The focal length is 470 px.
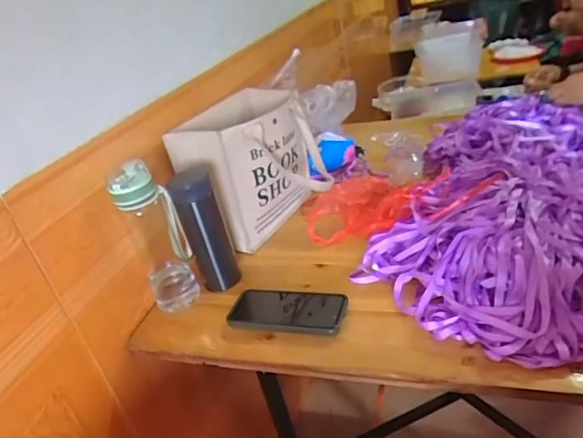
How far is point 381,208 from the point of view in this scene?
0.773m

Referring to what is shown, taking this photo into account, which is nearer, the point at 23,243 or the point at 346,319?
the point at 23,243

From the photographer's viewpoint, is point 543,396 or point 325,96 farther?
point 325,96

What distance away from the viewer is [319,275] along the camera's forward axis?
740 millimetres

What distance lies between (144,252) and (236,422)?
0.622 m

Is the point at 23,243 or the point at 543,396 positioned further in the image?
the point at 23,243

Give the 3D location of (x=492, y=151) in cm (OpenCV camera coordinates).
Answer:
(38.1, -12.9, 89.1)

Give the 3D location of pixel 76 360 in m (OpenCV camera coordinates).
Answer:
(-0.284, 0.187, 0.619)

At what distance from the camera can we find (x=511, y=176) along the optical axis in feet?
2.194

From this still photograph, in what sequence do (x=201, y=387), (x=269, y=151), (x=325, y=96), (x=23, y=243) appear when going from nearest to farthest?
(x=23, y=243) < (x=269, y=151) < (x=325, y=96) < (x=201, y=387)

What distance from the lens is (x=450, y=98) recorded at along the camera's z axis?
201.3cm

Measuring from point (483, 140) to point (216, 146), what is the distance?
52.1cm

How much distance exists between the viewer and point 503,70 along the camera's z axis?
2366 millimetres

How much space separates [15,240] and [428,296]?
51.0 cm

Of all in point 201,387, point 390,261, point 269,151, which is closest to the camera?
point 390,261

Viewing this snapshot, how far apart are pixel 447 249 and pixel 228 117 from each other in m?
0.490

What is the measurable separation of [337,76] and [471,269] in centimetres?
228.0

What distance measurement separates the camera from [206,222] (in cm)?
70.7

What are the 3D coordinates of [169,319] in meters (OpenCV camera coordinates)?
(-0.186, 0.153, 0.714)

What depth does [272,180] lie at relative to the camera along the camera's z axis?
2.727 feet

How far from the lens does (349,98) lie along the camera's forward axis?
966 mm

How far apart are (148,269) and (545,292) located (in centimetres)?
55.0

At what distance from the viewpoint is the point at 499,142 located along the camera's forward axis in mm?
876
